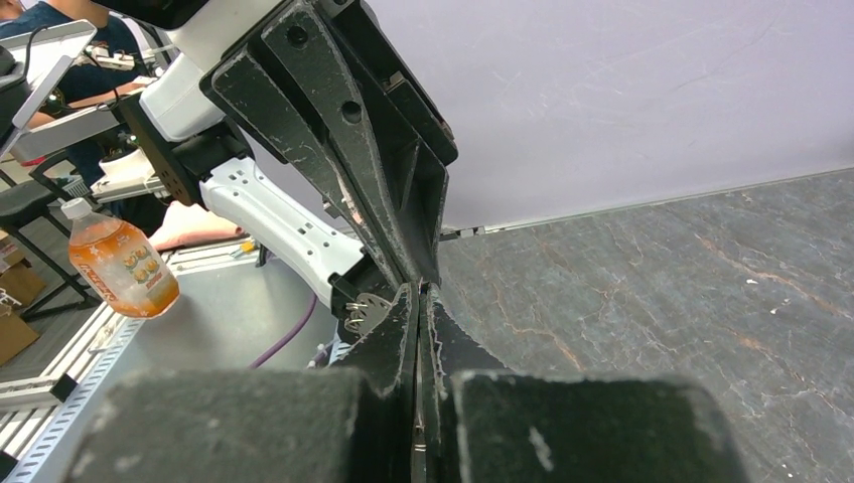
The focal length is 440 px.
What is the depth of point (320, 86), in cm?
16.3
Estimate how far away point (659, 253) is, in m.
0.570
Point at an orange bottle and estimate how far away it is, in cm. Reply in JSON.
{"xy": [121, 266], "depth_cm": 62.3}
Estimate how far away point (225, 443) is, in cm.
3.1
